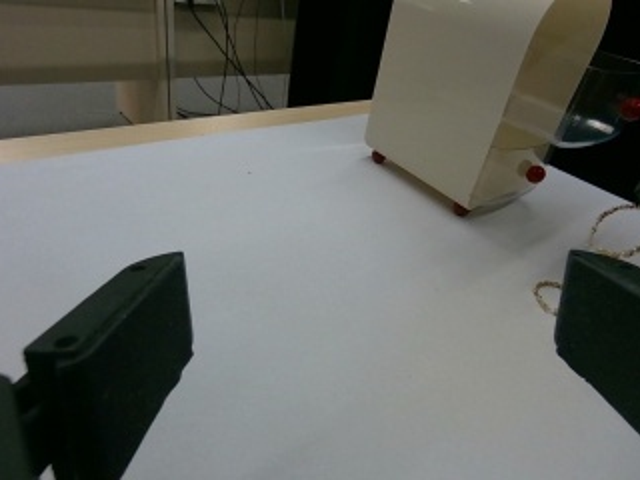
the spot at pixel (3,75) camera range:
1321 millimeters.
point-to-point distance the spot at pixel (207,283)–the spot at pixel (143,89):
1611 millimeters.
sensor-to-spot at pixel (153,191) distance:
387 millimeters.
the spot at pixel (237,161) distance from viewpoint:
460 millimeters.
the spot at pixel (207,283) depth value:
302 millimeters.
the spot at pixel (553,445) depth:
234 millimeters.
